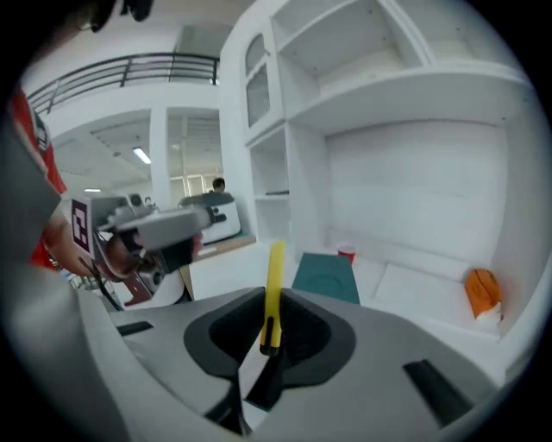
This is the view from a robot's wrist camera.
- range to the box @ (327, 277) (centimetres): 28.8
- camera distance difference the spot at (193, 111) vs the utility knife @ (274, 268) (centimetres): 127.5
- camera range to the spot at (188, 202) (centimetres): 106.9
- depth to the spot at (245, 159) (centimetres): 112.6
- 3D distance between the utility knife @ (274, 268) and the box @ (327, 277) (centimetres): 23.8
